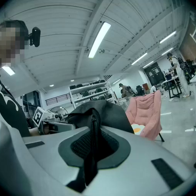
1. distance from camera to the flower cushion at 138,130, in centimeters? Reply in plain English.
Relative to the camera, the flower cushion at 138,130 sits at a depth of 71.3 centimeters.
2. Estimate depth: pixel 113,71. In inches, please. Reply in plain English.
Seen from the camera, pixel 113,71 lies at a depth of 167.5 inches.
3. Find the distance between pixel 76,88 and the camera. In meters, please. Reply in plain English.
In this image, the depth of pixel 76,88 is roughly 2.311 meters.
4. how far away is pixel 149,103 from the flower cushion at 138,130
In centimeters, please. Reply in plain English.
Taking depth into account, the flower cushion at 138,130 and pixel 149,103 are 47.5 centimeters apart.
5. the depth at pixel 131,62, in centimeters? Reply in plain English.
Relative to the camera, pixel 131,62 sits at a depth of 376.3 centimeters.
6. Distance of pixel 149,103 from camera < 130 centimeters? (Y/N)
Y
